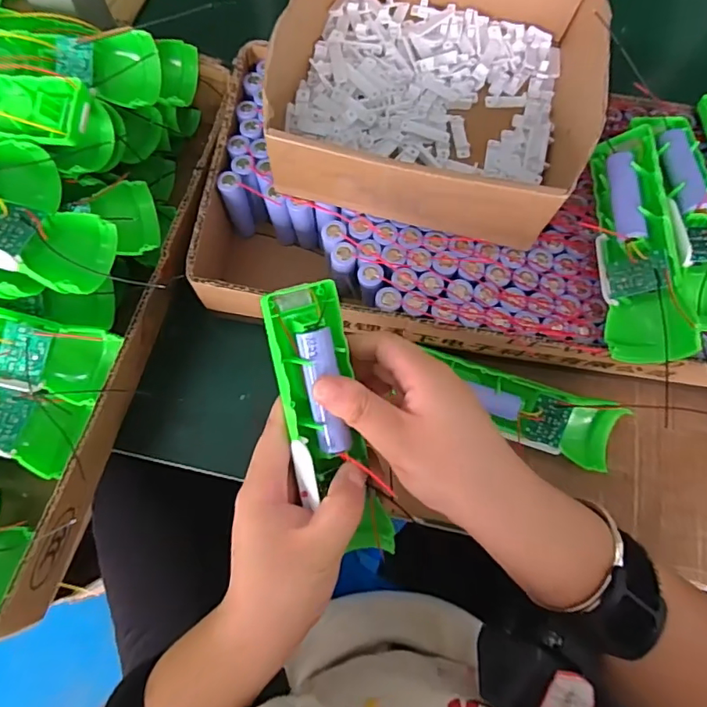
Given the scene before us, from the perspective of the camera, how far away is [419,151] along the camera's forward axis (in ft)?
1.169

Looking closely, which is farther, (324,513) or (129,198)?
(129,198)

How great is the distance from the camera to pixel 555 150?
352 millimetres

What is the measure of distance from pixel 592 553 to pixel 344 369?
149 mm

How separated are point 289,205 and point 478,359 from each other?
18.6 centimetres

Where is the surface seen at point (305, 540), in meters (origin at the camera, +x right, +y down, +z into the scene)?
(-0.023, 0.087, 0.252)

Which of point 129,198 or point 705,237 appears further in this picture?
point 129,198

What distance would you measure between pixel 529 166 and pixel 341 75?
0.153 metres

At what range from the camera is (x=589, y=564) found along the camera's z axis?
25.2 cm

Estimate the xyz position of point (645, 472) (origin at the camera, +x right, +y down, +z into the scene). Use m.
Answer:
(0.217, 0.085, 0.391)

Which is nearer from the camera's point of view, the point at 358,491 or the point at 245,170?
the point at 358,491

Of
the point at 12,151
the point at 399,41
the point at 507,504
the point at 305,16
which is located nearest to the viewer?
the point at 507,504

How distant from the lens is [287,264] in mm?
458

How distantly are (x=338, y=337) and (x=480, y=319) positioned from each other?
0.115 m

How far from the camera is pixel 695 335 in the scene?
292 mm

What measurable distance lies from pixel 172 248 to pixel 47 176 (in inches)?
3.58

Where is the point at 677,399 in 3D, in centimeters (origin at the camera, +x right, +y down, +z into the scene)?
(25.1, 3.3, 40.2)

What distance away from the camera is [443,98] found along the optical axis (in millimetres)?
369

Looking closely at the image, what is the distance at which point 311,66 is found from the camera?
1.175 feet

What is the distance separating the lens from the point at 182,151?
0.429 meters

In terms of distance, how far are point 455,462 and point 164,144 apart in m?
0.338

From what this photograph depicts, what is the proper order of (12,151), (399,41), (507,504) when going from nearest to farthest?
1. (507,504)
2. (12,151)
3. (399,41)

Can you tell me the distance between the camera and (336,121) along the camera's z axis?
349 millimetres
